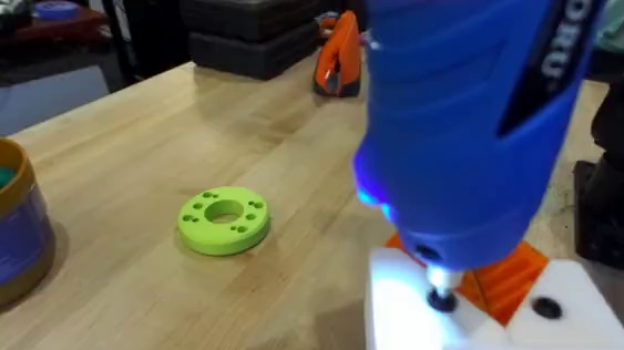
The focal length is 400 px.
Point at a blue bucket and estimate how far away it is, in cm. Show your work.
Position in the image: (20, 226)
Opposite edges: (27, 156), (27, 294)
Size in pixels = 294 - 156 = 138 px
Actual size ≈ 11.2 cm
Depth = focal length · actual size / size in pixels = 400 · 11.2 / 138 = 32.5 cm
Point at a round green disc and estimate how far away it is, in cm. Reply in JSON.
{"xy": [224, 219], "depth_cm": 42.1}
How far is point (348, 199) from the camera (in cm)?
46.7
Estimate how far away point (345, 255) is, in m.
0.40
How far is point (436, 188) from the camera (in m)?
0.11
